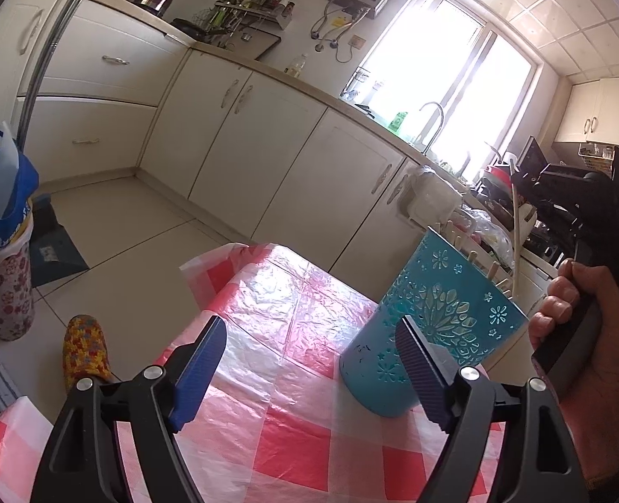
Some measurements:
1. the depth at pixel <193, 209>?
46.0 inches
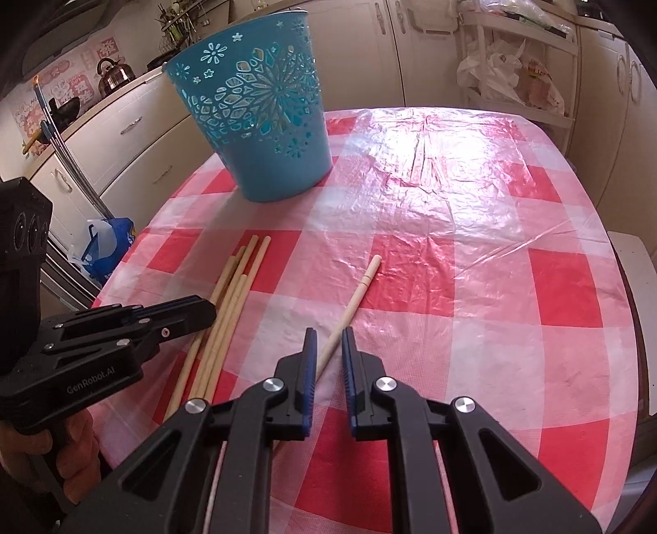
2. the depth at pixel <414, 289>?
5.5 inches
